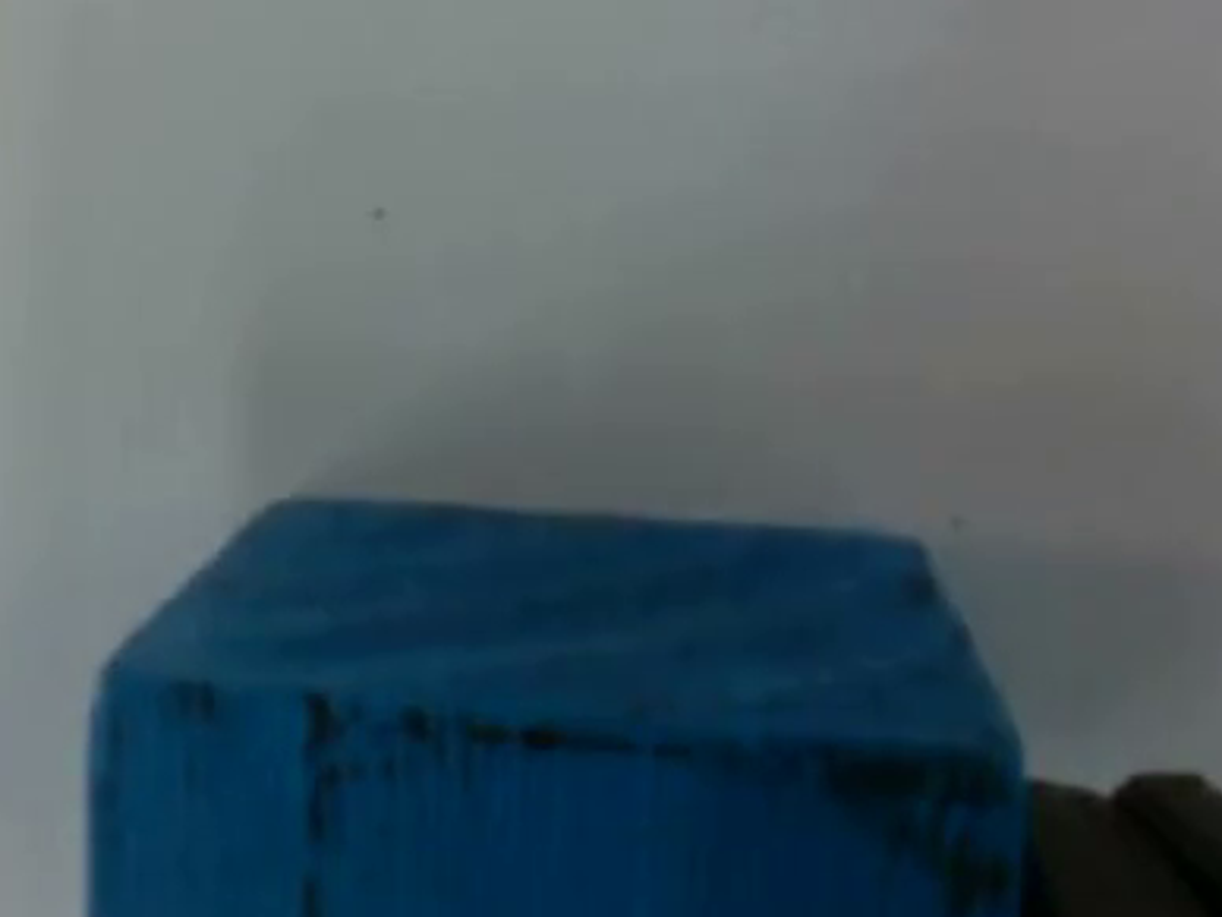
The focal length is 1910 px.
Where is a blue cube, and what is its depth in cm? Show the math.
Position in the image: (555, 820)
Edges: (89, 801), (1025, 801)
Apparent size = 1025 - 89 = 936 px
True size ≈ 5.4 cm
Distance from the camera = focal length · true size / apparent size = 1910 · 5.4 / 936 = 11.0 cm
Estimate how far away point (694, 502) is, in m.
0.152
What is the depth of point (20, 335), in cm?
16.1
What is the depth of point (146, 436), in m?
0.160
